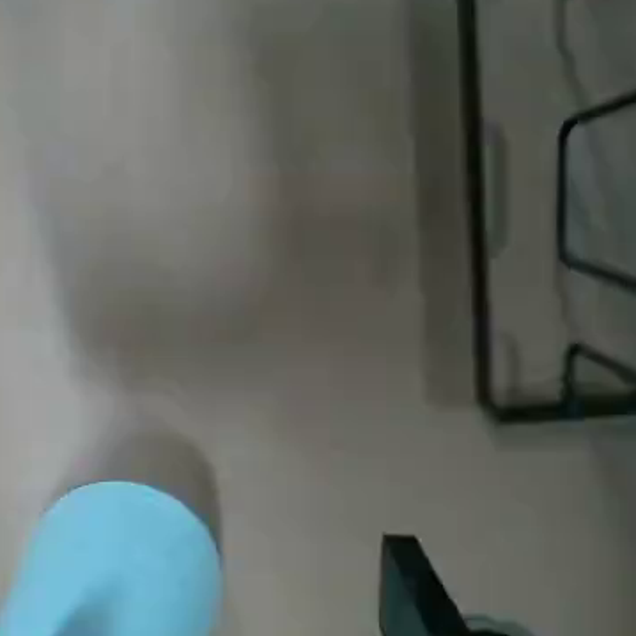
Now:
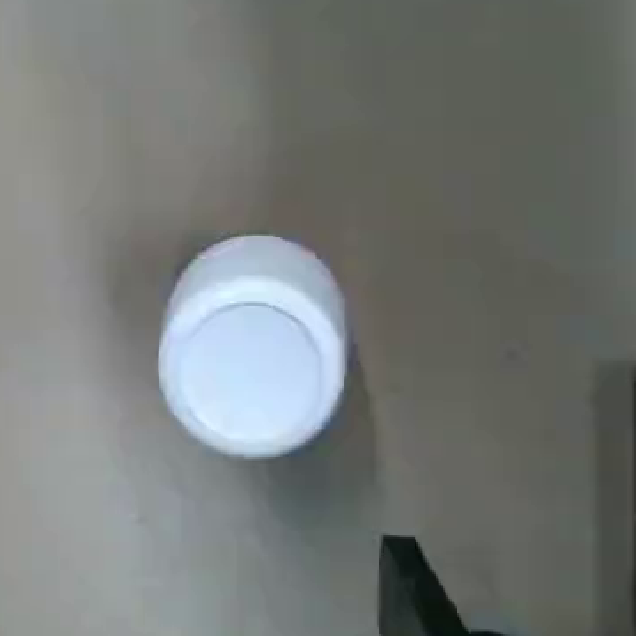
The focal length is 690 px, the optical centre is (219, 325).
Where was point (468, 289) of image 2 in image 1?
out of view
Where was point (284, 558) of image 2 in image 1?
out of view
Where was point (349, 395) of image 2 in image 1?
out of view
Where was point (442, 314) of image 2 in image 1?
out of view
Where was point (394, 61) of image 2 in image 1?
out of view
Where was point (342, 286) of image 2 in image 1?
out of view
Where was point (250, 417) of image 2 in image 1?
out of view
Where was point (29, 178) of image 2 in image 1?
out of view
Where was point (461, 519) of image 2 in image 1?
out of view
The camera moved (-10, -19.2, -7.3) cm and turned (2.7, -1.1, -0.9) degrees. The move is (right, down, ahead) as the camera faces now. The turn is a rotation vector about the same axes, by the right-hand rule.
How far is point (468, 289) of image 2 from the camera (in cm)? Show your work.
In image 1: out of view, so can't triangulate
Depth by eye ≈ 27.9 cm
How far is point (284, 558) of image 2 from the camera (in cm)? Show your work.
In image 1: out of view, so can't triangulate
Depth by eye ≈ 30.3 cm
